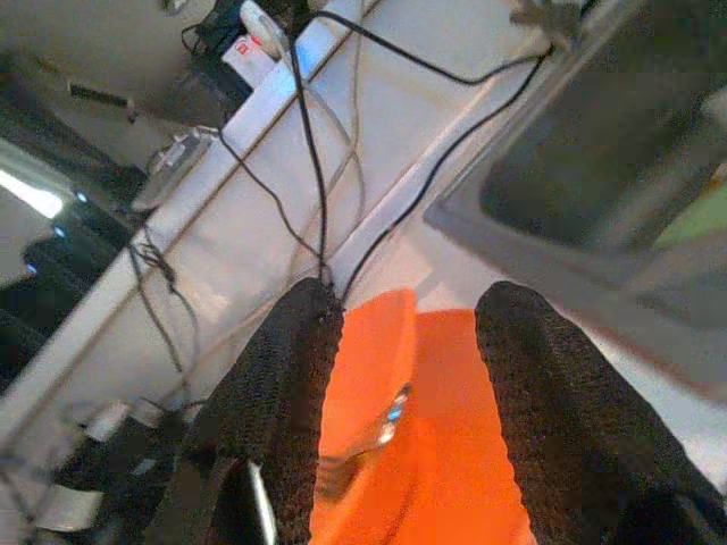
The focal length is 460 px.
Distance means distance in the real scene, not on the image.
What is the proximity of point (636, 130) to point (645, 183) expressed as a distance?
0.060 metres

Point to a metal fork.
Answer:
[369, 444]

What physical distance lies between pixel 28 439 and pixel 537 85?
0.814 meters

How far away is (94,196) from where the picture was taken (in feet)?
1.901

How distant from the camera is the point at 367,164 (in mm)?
572

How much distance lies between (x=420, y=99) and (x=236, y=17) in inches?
9.76

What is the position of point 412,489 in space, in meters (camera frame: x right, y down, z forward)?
(0.023, 0.112, 0.237)

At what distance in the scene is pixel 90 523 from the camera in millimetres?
500

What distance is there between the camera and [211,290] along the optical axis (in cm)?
59.2

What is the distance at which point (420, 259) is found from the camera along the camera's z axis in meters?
0.458

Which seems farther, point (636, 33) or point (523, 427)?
point (636, 33)

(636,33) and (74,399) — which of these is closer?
(636,33)

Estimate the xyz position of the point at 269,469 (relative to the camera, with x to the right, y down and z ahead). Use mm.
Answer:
(-13, 26, 61)

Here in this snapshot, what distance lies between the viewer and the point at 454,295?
0.351 meters

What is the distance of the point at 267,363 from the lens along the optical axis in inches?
2.83

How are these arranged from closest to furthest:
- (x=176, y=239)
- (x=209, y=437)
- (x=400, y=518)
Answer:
(x=209, y=437) → (x=400, y=518) → (x=176, y=239)

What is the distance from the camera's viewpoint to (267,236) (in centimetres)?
57.9

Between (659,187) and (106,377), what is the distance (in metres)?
0.722
